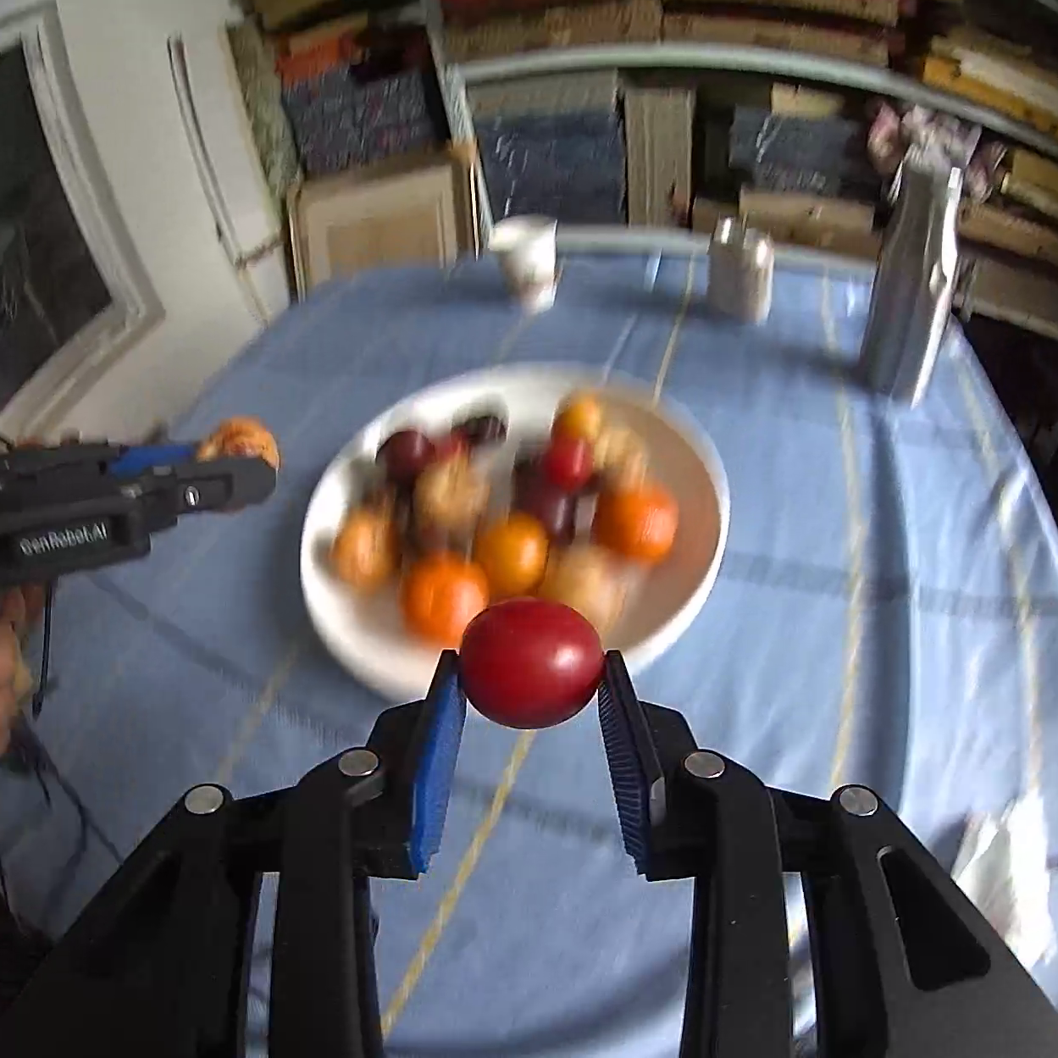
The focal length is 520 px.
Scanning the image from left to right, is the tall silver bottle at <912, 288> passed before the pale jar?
No
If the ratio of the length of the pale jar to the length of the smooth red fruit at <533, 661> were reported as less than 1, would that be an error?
Yes
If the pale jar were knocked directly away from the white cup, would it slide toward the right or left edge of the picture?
Right
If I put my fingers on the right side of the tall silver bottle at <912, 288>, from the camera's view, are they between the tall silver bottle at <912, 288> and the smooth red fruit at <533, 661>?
No
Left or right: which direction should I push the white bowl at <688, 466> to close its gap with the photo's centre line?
Left
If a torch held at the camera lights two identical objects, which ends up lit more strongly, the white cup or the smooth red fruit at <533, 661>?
The smooth red fruit
